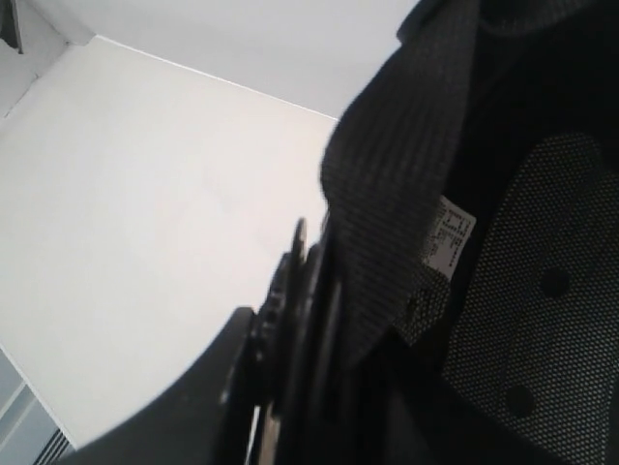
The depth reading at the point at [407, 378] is 84 mm.
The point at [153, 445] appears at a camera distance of 63 mm.
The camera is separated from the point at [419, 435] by 66 mm.
